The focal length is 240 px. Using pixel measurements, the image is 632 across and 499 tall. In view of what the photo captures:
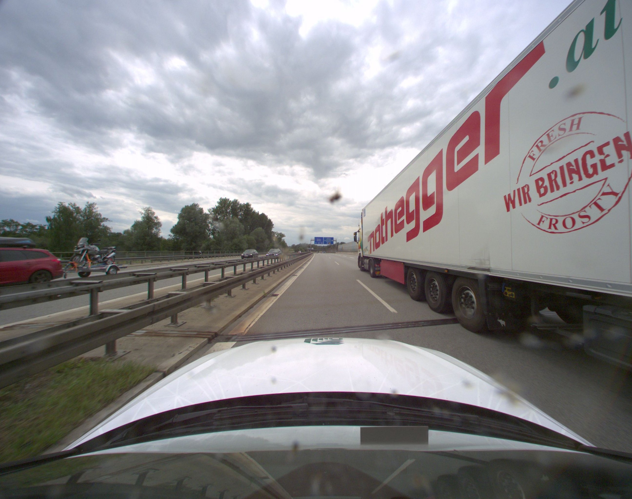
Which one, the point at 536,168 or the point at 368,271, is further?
the point at 368,271

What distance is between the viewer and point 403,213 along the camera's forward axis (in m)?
7.34

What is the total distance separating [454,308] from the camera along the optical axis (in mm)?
4851

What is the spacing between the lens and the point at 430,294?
19.4ft

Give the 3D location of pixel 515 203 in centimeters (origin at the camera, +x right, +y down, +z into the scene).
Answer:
(257, -58, 311)

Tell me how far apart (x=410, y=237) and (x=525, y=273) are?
3908 millimetres

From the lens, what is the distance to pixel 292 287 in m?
9.95

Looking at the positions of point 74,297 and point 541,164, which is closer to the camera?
point 541,164

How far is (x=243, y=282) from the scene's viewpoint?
23.9 ft

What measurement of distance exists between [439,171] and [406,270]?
3277 mm

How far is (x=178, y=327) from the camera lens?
4.38 meters

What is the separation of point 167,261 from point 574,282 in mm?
31288

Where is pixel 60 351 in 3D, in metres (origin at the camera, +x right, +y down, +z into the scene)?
(-2.47, 0.98, 2.25)

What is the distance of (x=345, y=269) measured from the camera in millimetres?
18760

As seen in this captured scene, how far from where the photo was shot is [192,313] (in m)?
5.26

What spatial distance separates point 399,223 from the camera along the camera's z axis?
7690 mm

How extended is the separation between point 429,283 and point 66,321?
7321 millimetres

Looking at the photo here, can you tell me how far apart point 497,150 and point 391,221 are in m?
5.31

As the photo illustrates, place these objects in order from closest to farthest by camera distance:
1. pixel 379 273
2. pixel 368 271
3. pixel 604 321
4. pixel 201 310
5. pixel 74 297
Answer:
pixel 604 321, pixel 74 297, pixel 201 310, pixel 379 273, pixel 368 271

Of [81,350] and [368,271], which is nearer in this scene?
[81,350]

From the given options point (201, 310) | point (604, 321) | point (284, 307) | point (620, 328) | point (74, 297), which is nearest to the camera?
point (604, 321)

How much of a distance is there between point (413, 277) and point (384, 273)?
13.7 ft

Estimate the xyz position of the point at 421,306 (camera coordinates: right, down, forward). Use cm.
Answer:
(267, 152, 623)
